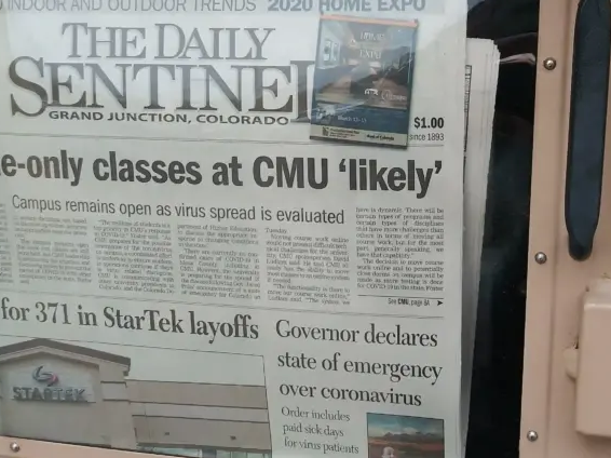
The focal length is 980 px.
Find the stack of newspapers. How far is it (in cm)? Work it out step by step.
Position in the image: (474, 189)
Edge pixels: (463, 442), (480, 38)
Apparent span = sqrt((480 - 463)**2 + (442 - 38)**2) = 404 px
Actual span ~ 21.5 cm
Distance = focal length * actual span / apparent span = 980 * 21.5 / 404 = 52.2 cm
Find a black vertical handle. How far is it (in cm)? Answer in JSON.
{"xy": [587, 109], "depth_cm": 48.9}
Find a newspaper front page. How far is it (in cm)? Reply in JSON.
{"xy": [203, 216], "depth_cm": 55.0}
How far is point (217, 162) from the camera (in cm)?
54.4
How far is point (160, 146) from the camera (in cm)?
54.8
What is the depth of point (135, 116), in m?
0.548
